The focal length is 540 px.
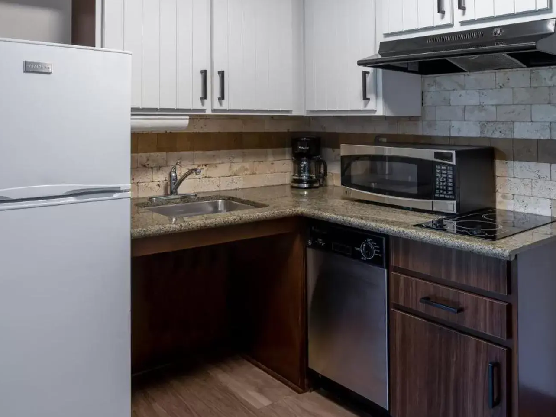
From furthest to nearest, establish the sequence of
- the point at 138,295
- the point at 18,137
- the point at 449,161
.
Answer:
the point at 138,295 → the point at 449,161 → the point at 18,137

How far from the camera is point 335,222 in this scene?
2326mm

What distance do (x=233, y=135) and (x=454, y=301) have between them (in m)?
1.64

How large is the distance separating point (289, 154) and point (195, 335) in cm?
122

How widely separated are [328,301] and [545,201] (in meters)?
1.03

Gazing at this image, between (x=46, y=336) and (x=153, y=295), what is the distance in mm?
1066

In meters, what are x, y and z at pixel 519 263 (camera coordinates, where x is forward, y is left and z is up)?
(1.74, -0.78, -0.18)

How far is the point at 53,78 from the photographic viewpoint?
171cm

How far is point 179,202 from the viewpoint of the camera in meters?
2.71

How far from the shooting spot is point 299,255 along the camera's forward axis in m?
2.54

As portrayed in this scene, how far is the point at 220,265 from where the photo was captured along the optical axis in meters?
3.08

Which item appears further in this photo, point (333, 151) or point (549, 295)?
point (333, 151)

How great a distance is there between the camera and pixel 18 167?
1664 millimetres

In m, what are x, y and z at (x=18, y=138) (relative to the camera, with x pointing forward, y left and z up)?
(1.66, 0.79, 0.21)

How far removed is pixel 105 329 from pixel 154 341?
984 millimetres

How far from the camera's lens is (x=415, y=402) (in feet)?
6.85

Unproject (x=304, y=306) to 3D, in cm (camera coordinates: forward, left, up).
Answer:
(257, -13, -47)

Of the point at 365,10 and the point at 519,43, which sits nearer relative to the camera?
the point at 519,43

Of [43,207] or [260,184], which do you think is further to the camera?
[260,184]

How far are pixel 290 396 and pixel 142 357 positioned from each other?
31.7 inches

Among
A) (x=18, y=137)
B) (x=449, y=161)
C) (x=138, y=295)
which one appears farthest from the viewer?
(x=138, y=295)

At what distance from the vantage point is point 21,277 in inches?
67.0

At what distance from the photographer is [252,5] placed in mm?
2722
